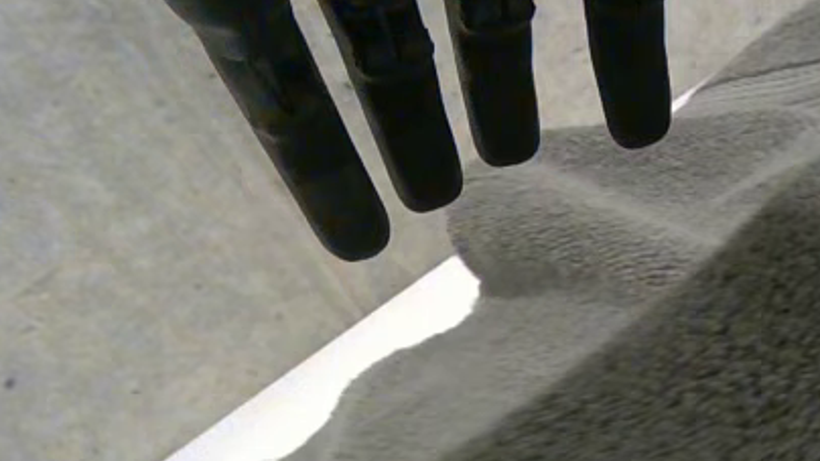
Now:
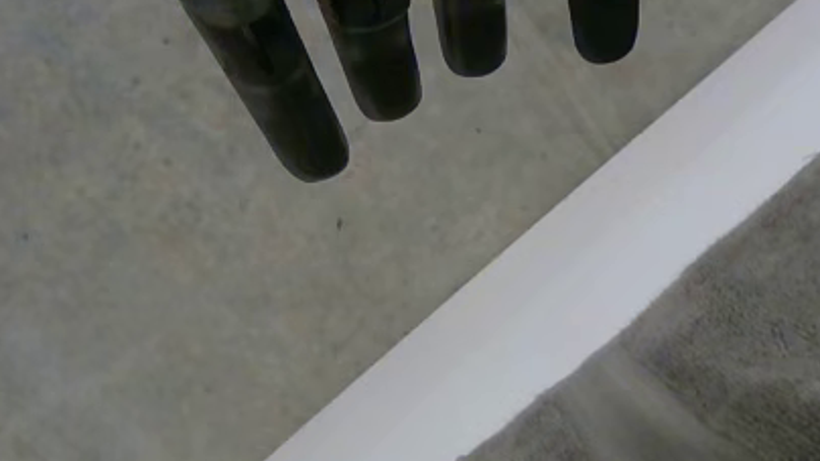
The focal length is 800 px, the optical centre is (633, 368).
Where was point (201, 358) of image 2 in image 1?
out of view
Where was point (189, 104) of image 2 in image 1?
out of view
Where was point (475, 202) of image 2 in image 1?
[191, 364]
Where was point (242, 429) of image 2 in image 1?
out of view
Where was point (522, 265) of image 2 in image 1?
[227, 438]
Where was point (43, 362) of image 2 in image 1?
out of view
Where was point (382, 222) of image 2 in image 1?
[69, 384]
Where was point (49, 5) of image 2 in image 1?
out of view
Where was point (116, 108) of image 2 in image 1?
out of view
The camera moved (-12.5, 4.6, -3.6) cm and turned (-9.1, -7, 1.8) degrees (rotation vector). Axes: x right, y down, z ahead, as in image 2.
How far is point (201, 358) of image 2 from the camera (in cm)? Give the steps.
Match in image 1: out of view, so can't triangulate
Estimated depth ≈ 59.0 cm
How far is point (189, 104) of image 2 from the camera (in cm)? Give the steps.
Match in image 1: out of view, so can't triangulate
Estimated depth ≈ 55.1 cm
